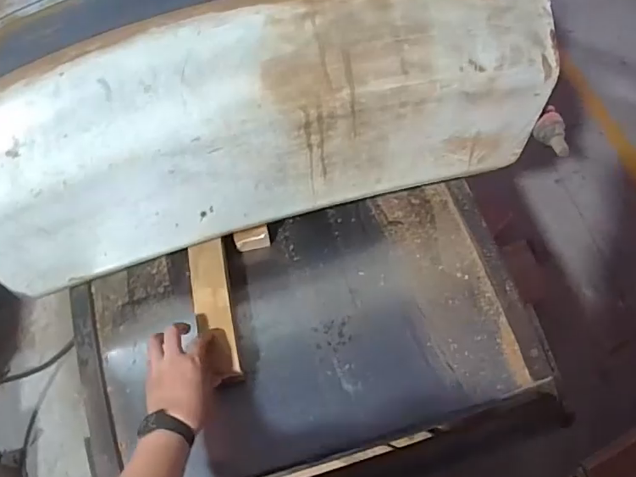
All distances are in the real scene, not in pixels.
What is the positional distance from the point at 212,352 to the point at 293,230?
24.4 cm

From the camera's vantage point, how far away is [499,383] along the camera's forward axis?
70.8cm

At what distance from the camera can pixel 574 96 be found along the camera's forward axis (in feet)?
6.73

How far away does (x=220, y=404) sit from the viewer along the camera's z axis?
27.75 inches

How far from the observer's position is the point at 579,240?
1825 mm

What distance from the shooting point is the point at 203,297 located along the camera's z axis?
2.342 feet

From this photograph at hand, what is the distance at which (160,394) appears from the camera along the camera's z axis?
574 mm

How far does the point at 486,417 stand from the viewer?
69.2cm

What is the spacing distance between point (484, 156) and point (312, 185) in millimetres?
259

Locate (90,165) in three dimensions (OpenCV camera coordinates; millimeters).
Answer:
(-232, -84, 501)

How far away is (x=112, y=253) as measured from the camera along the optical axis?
0.64 meters

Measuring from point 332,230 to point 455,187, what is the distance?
8.91 inches

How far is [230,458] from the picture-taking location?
659 millimetres

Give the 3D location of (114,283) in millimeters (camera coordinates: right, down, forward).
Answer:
(-327, 60, 794)

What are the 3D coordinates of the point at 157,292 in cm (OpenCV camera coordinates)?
(-25.0, 7.5, 78.3)
